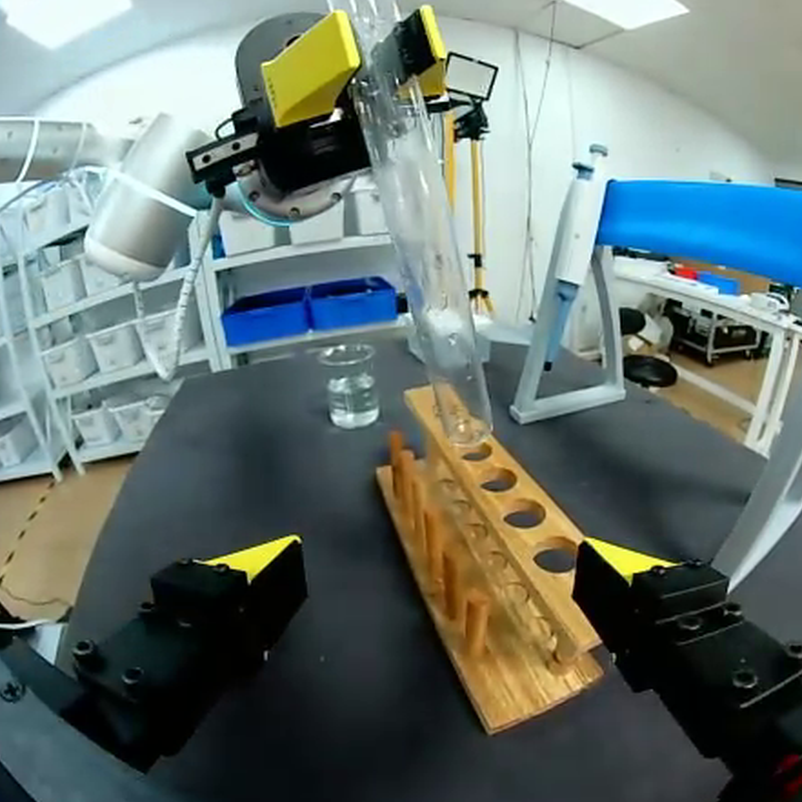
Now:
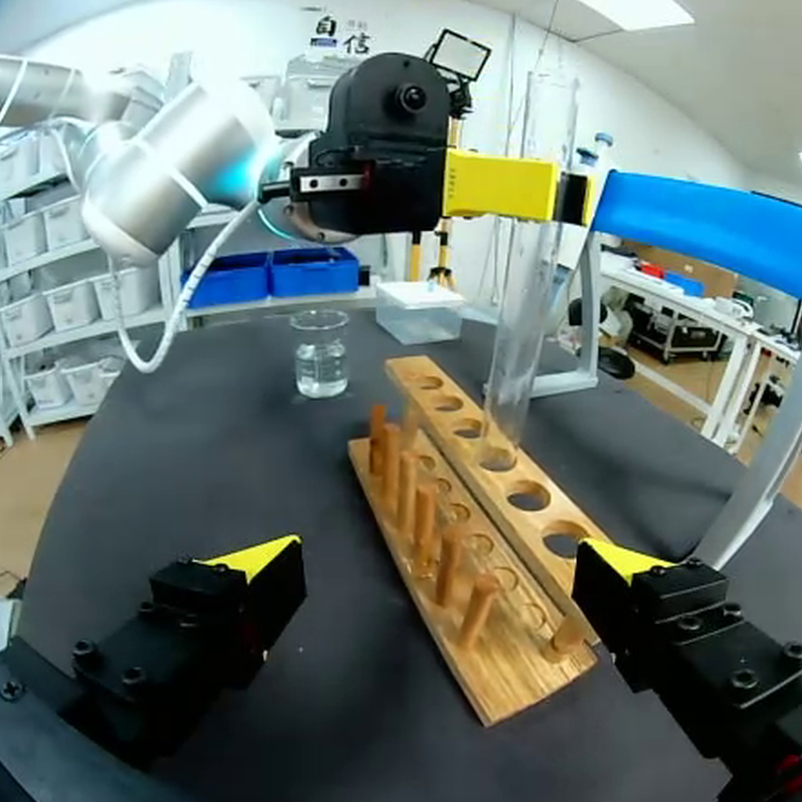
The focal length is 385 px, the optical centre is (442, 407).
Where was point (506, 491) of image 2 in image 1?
[505, 510]
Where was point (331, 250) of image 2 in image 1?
[369, 279]
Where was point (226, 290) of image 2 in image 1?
[268, 326]
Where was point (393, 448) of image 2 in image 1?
[408, 472]
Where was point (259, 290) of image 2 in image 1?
[299, 324]
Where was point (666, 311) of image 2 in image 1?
[705, 313]
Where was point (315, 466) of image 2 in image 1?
[345, 492]
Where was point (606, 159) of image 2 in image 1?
[604, 169]
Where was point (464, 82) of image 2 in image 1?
[478, 103]
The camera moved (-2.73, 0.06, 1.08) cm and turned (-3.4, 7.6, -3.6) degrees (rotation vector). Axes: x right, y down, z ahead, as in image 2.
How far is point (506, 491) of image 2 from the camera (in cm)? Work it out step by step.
Same point in image 1: (505, 510)
Lens distortion: small
Corrected for the turn = (505, 510) rotated by (3.4, -7.6, 3.6) degrees = (447, 487)
Disparity in x = 447 − 506 = -59 px
Pixels from centre = 447 − 442 = 5 px
Depth = (focal length × move right − pixels from centre × move ahead) ÷ disparity = (385 × (-2.73) − 5 × 1.08) ÷ (-59) = (-1051.05 − 5.4) ÷ (-59) = -1056.45 ÷ (-59) = 17.9 cm
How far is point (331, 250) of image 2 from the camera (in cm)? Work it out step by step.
Same point in image 1: (369, 279)
Lens distortion: too large to triangulate
Estimated depth ≈ 200.2 cm
